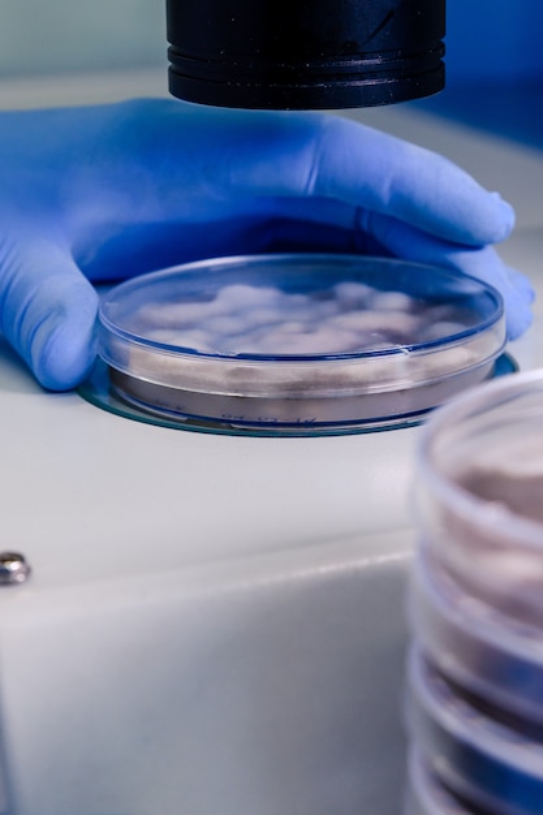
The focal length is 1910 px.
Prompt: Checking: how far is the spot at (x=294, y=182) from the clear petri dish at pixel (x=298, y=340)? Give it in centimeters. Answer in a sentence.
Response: The direct distance between the spot at (x=294, y=182) and the clear petri dish at pixel (x=298, y=340) works out to 5.7 cm.

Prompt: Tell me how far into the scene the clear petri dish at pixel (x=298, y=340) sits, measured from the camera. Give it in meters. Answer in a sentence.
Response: The camera sees the clear petri dish at pixel (x=298, y=340) at a depth of 0.434 m.

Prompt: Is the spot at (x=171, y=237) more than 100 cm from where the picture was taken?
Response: nope

